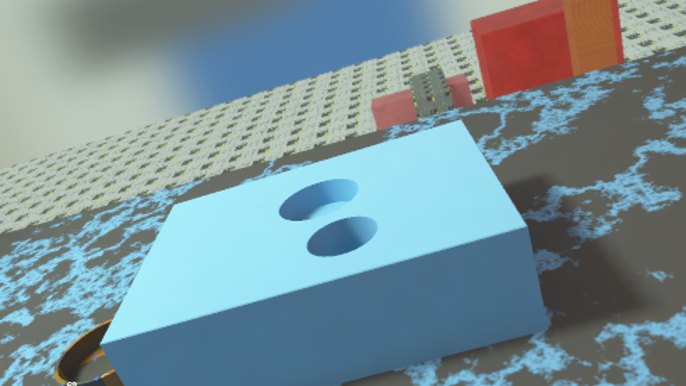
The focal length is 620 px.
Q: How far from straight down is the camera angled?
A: 67°.
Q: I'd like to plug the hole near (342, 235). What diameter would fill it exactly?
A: 3.6cm.
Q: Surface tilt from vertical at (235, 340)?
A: 0°.
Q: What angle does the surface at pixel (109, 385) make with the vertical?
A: 2°.
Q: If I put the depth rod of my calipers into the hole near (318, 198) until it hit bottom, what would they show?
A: 1.5cm.
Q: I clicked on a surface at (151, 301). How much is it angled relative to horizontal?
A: 0°.
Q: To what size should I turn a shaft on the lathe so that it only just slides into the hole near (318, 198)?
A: 4.7cm.
